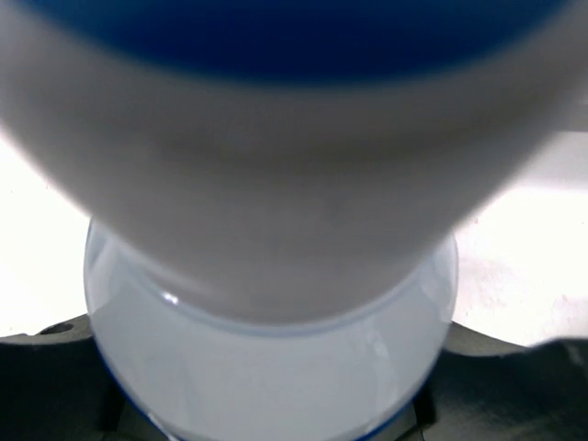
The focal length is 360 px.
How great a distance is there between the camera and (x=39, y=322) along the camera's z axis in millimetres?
193

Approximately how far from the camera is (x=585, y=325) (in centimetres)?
20.0

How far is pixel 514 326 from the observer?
0.197 metres
